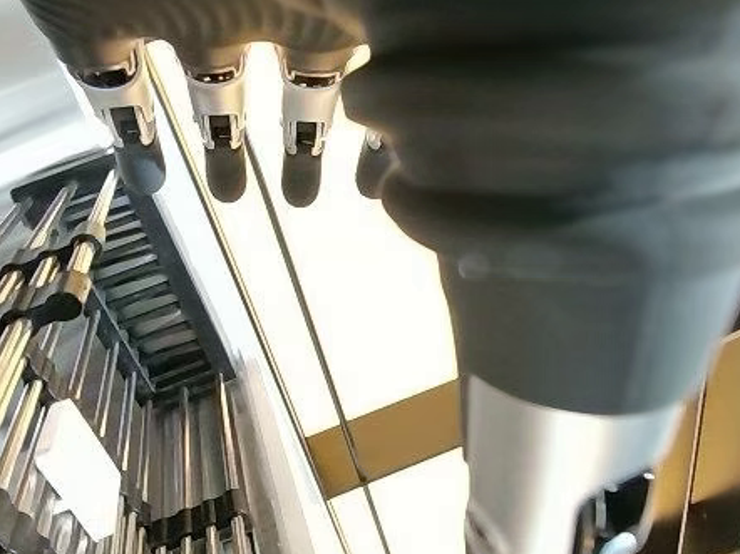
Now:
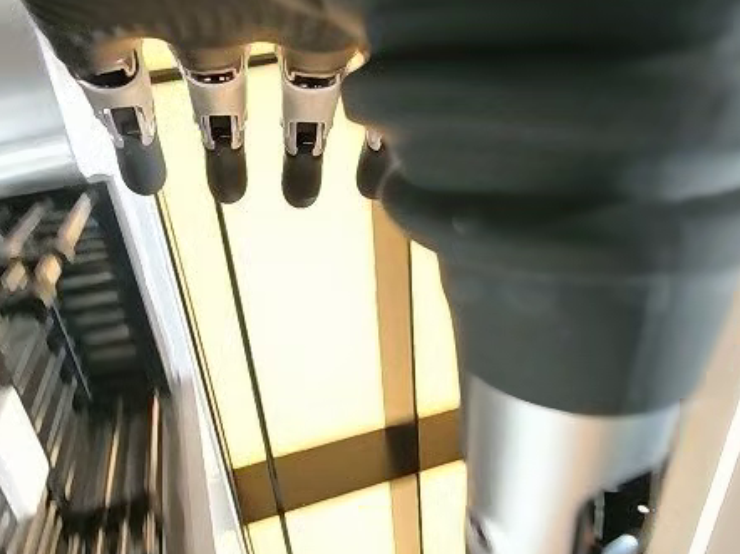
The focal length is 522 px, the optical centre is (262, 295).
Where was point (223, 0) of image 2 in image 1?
on the gripper
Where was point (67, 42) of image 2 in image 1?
on the gripper
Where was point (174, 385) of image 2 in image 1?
[239, 368]
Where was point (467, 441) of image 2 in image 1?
on the gripper
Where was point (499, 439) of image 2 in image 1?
on the gripper
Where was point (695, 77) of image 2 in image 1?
on the gripper
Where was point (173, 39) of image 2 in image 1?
on the gripper
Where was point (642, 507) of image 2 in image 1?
on the gripper
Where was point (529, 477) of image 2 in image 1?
on the gripper
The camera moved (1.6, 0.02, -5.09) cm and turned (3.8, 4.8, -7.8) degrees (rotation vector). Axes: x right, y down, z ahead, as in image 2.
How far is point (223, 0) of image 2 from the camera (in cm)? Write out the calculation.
Same point in image 1: it moves with the camera, so can't triangulate
Estimated depth ≈ 8.2 cm
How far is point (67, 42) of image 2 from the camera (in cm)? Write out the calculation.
Same point in image 1: it moves with the camera, so can't triangulate
Estimated depth ≈ 10.1 cm
